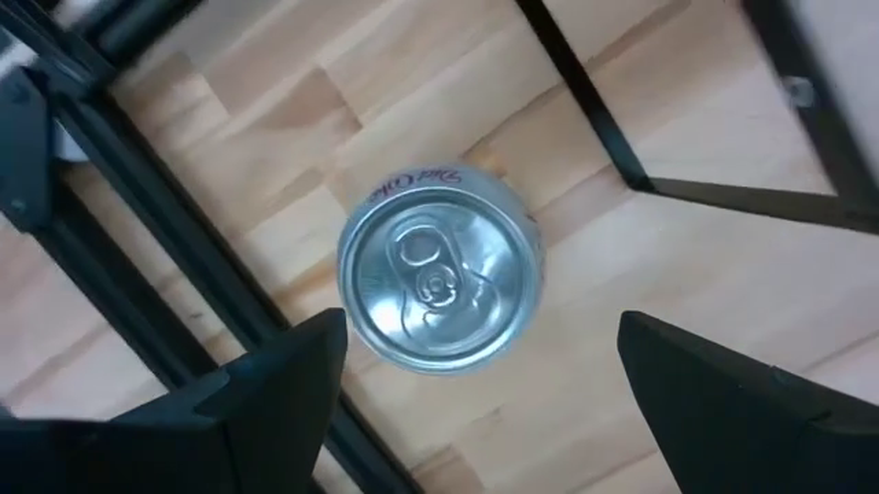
Determine the physical width of the silver can located at (441, 249). Roughly is fine. Don't use digits.
Answer:
Six centimetres.
What depth would a depth sensor at the camera report for the silver can located at (441, 249)? Roughly is fine. Don't use digits.
Answer:
Twelve centimetres.
